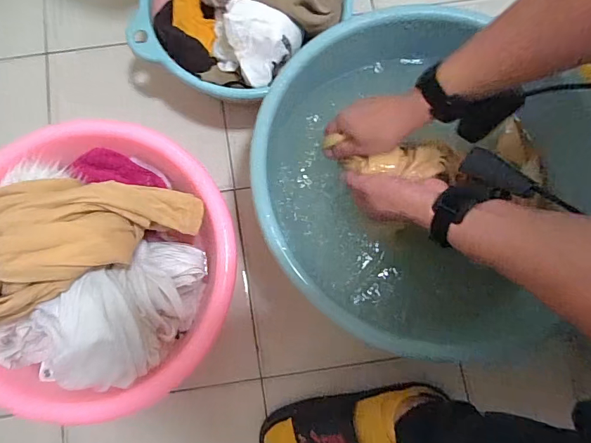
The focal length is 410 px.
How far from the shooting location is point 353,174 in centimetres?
53.1

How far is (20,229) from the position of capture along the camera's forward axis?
0.381 meters

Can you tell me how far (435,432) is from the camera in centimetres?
41.8

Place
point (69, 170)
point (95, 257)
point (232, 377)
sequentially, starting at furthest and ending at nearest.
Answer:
point (232, 377) → point (69, 170) → point (95, 257)

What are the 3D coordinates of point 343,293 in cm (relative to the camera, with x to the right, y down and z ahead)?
(6.2, 9.5, 55.4)

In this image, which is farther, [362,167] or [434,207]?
[362,167]

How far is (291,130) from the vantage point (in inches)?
23.29

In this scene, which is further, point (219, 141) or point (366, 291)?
point (219, 141)

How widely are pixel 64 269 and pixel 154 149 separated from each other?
0.671 feet

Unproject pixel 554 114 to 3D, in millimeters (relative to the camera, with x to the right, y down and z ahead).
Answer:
(341, -143, 592)

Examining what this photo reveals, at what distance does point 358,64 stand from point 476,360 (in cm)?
42.7

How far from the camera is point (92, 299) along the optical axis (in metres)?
0.430

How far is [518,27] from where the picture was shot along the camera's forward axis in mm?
374

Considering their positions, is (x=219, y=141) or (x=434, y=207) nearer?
(x=434, y=207)

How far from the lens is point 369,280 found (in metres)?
0.563

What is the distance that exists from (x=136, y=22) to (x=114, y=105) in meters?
0.182

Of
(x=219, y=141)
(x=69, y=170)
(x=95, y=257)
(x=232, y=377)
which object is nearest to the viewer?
(x=95, y=257)

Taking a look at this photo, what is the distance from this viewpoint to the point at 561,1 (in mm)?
352

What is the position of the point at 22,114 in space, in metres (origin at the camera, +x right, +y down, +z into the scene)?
(-0.540, -0.212, 0.748)

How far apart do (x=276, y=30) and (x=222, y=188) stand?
250mm

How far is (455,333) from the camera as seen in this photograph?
514 millimetres

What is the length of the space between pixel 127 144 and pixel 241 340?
33.3cm

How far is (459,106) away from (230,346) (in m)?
0.441
